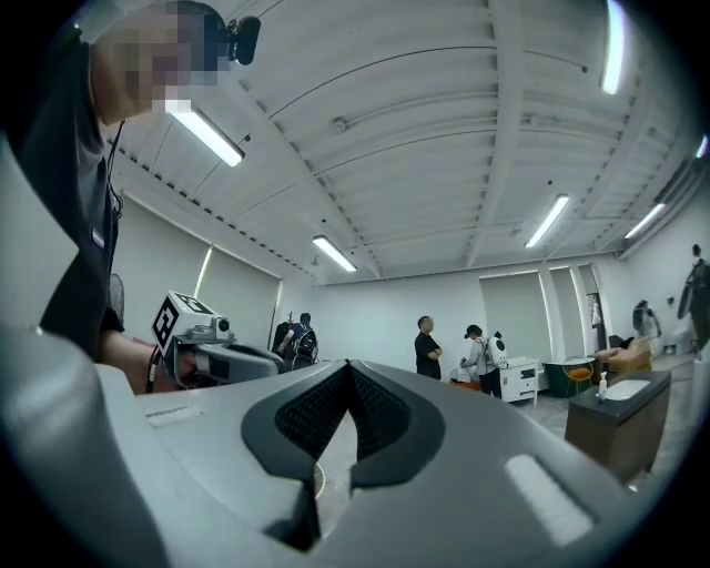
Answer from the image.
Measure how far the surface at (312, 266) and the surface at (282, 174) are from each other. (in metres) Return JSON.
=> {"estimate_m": 2.487}
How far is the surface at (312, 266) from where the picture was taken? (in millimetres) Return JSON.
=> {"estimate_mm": 3909}
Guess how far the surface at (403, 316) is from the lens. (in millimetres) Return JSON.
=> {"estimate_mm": 3474}
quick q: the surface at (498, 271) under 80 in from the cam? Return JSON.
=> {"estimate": false}
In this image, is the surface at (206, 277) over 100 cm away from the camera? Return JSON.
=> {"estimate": true}
